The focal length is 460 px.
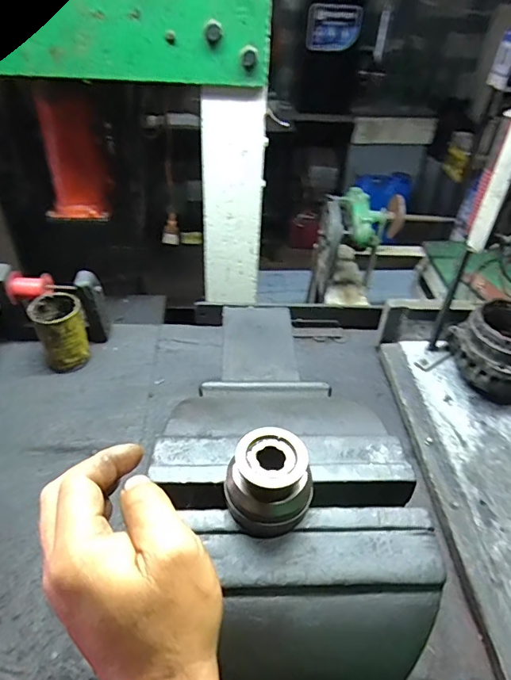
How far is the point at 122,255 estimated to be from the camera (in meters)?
1.391

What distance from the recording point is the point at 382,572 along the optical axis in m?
0.291

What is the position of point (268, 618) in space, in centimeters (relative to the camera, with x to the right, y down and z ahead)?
(0.8, 16.9, 28.1)

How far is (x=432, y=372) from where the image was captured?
2.567ft

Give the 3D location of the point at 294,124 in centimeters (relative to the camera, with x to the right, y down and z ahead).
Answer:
(23.0, -126.3, 270.4)

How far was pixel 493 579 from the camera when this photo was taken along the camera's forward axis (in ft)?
1.739

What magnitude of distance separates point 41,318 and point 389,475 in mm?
631

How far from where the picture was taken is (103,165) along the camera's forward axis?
1.013 m

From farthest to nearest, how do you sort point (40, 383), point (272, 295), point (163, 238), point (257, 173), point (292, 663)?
point (272, 295) → point (163, 238) → point (257, 173) → point (40, 383) → point (292, 663)

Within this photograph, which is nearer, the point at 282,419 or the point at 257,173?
the point at 282,419

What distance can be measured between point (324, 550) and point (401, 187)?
8.937 feet

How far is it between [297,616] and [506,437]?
0.532m

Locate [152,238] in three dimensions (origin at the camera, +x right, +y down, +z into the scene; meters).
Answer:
(-0.294, -0.292, 1.326)

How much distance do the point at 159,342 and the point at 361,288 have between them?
53.3cm

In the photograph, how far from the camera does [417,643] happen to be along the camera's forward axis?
0.286 m

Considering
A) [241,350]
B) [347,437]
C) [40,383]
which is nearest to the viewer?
[347,437]

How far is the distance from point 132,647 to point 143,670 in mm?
12

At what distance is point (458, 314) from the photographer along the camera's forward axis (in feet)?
2.608

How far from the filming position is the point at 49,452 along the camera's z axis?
673 mm

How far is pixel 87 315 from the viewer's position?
0.792m

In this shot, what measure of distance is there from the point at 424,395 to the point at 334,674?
0.528 m

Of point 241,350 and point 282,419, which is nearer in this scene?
point 282,419

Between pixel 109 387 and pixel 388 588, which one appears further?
pixel 109 387
